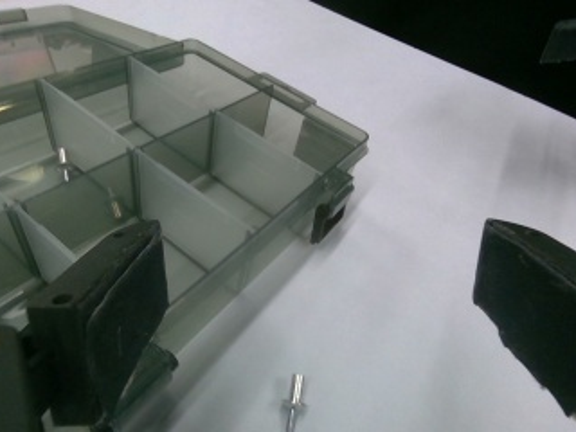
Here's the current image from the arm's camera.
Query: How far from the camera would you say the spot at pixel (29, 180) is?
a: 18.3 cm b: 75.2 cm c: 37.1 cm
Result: a: 18.3 cm
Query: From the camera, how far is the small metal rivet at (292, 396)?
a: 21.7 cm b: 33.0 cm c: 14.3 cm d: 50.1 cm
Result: c: 14.3 cm
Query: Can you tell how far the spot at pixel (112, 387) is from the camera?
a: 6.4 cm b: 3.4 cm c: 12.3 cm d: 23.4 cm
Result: a: 6.4 cm
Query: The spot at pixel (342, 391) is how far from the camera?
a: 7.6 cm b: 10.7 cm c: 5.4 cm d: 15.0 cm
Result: d: 15.0 cm
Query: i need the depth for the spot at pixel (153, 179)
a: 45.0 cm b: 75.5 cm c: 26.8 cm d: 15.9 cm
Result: d: 15.9 cm
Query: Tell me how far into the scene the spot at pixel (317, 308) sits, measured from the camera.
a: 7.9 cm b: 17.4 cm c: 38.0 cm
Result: b: 17.4 cm
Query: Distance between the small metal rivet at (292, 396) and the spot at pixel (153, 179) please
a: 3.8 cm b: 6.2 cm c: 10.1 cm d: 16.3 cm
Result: c: 10.1 cm
